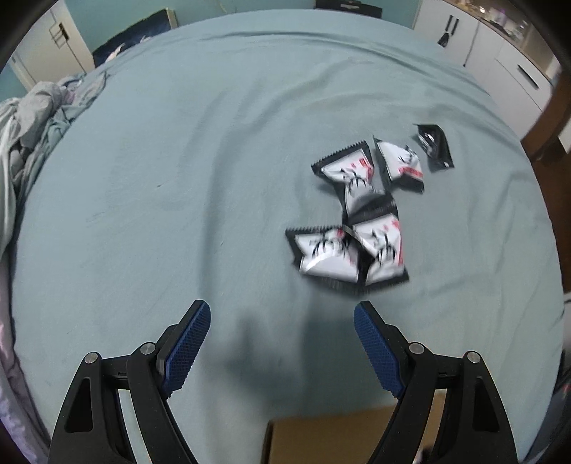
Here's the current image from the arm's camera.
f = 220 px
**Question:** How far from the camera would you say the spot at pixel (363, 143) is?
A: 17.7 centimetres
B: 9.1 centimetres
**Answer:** A

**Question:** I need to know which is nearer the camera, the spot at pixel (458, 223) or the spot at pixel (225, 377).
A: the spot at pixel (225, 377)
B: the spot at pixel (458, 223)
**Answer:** A

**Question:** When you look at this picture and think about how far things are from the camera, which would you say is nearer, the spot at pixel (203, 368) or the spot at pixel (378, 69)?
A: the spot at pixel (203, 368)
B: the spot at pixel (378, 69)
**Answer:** A

